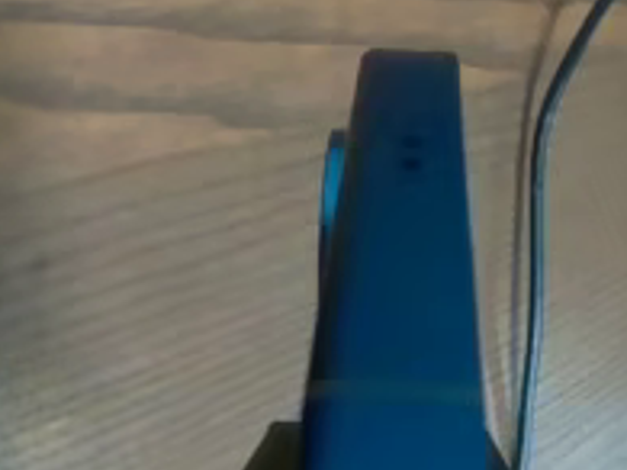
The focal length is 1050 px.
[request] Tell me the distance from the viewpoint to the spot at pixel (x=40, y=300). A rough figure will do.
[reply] about 0.22 m
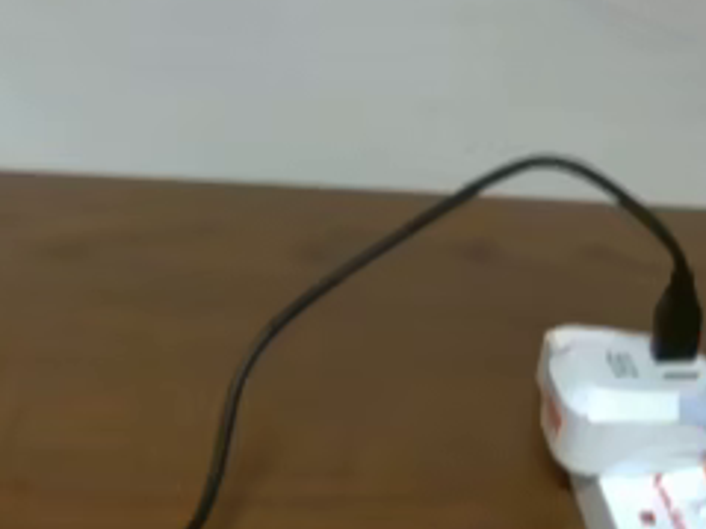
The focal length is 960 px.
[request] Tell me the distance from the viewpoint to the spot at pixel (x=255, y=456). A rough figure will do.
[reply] about 0.39 m
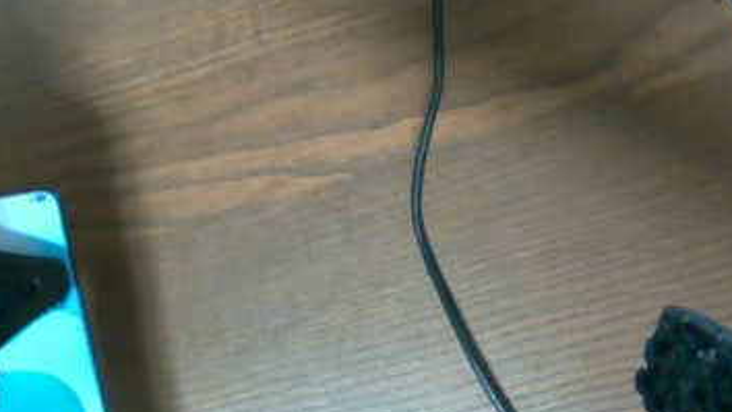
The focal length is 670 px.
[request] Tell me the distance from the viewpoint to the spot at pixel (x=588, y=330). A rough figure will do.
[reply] about 0.32 m
